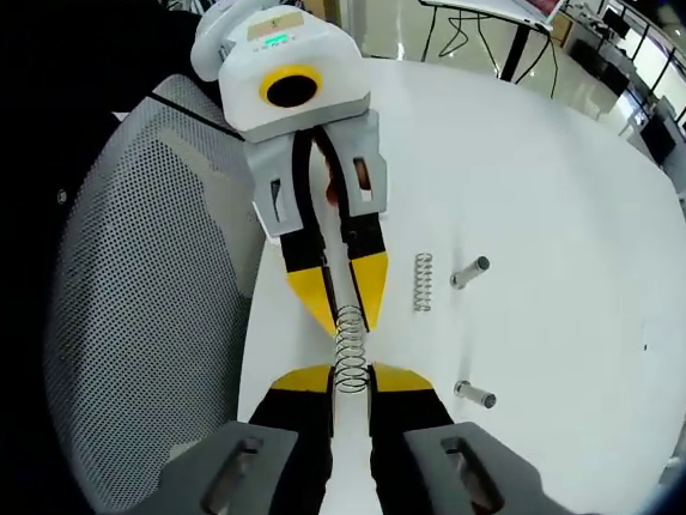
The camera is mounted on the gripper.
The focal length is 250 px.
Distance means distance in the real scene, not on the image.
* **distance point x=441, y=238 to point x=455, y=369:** 12.7 centimetres
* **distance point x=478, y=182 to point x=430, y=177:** 6.0 centimetres
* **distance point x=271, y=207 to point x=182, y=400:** 19.8 centimetres
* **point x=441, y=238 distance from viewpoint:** 24.0 centimetres
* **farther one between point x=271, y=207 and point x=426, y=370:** point x=426, y=370
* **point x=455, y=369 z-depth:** 19.8 centimetres
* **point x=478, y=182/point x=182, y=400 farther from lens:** point x=478, y=182
